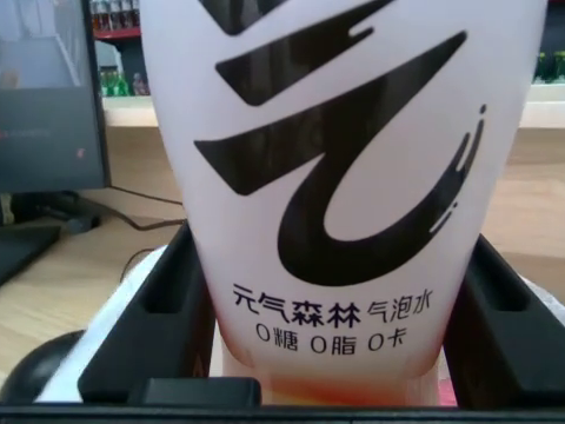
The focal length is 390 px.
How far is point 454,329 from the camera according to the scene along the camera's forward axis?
89 millimetres

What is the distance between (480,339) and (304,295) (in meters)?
0.04

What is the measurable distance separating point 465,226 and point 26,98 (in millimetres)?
441

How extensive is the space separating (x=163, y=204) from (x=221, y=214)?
500 millimetres

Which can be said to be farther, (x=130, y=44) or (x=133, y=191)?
(x=130, y=44)

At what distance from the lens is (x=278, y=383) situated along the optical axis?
0.279 ft

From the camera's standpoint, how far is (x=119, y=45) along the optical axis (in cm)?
207.8

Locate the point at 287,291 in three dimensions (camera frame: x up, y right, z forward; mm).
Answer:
(-14, 1, 70)

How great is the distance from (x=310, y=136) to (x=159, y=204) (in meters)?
0.52

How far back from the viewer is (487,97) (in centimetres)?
5.4

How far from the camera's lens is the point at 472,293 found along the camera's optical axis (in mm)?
82

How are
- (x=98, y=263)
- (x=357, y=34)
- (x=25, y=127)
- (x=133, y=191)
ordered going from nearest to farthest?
(x=357, y=34), (x=25, y=127), (x=98, y=263), (x=133, y=191)

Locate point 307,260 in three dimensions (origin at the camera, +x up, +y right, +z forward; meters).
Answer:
(-0.008, 0.004, 0.065)

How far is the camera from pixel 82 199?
569mm

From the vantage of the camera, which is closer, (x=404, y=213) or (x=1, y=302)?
(x=404, y=213)

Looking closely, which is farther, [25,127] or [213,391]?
[25,127]

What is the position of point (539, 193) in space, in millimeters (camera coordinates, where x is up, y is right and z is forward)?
(19, 262, 382)

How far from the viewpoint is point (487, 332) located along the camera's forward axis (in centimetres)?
7.3

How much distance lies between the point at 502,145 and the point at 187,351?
0.07 metres

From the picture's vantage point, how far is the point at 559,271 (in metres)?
0.38

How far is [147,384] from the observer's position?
2.43 inches

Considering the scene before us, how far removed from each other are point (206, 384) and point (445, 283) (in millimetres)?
47

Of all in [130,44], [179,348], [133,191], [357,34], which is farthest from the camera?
[130,44]
